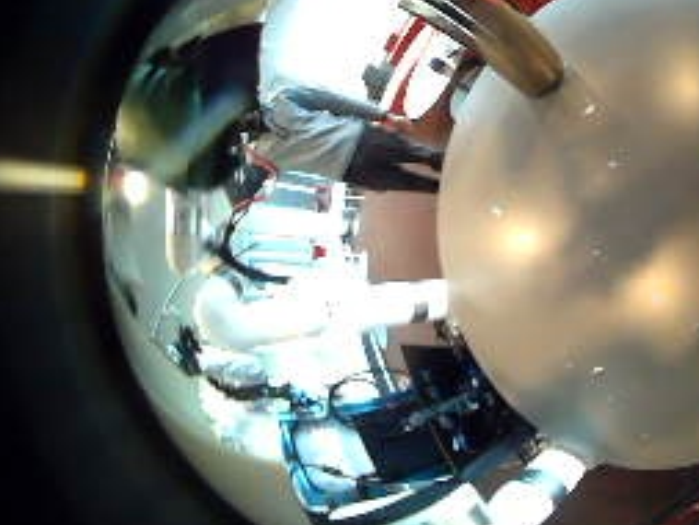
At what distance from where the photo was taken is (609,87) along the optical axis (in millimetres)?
47

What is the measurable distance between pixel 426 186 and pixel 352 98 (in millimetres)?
673

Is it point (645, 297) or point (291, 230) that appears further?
point (291, 230)

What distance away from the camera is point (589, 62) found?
0.189 ft

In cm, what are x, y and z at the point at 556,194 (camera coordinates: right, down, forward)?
(26.4, -8.5, 16.7)

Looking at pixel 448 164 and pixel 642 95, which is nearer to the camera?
pixel 642 95

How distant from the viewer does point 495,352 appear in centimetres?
30.2

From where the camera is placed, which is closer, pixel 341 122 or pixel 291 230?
pixel 341 122

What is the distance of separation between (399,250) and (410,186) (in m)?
1.647

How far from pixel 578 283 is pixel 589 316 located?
0.047 m

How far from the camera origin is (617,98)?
4.3 cm

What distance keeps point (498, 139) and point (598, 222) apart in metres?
0.252

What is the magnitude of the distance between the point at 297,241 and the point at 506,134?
4791 millimetres

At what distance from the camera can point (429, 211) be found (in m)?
1.982

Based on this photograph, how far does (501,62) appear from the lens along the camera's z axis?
148mm

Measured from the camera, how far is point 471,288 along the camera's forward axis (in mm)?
363

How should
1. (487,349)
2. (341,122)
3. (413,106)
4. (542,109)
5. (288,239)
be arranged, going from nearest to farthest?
1. (542,109)
2. (487,349)
3. (341,122)
4. (413,106)
5. (288,239)

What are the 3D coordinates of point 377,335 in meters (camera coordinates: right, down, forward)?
(0.385, 1.234, 3.652)

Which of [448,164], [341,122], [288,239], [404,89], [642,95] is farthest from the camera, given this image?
[288,239]

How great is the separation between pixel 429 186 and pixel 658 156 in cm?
123.9

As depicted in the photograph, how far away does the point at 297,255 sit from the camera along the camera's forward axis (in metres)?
4.729

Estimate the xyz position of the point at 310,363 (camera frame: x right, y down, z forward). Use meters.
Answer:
(-0.797, 1.679, 3.755)

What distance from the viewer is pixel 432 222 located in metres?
1.927
